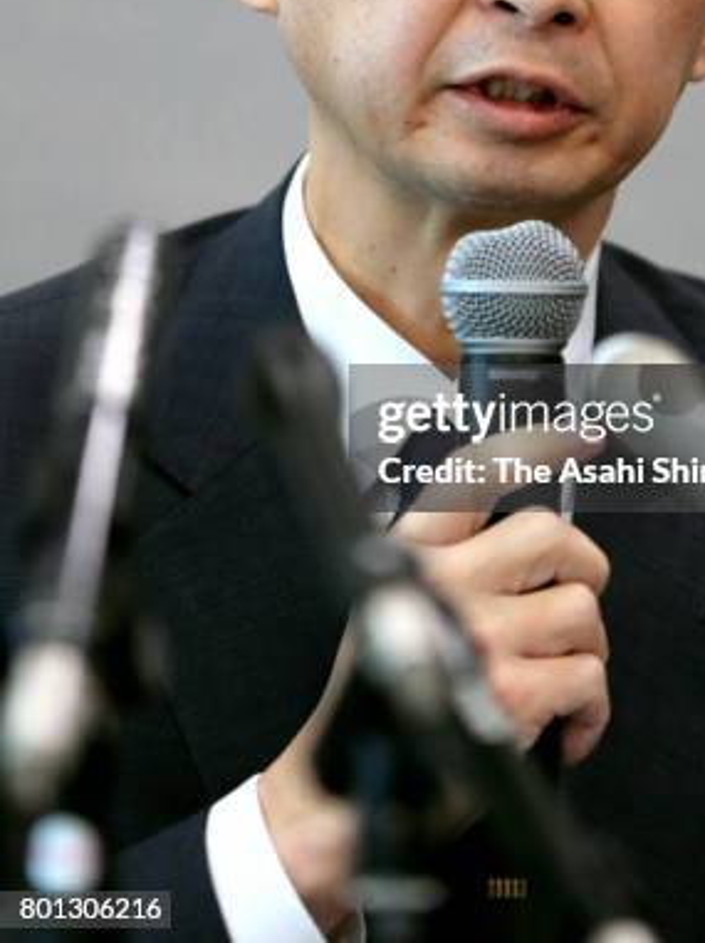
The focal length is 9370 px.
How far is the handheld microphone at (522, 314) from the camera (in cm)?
287.1
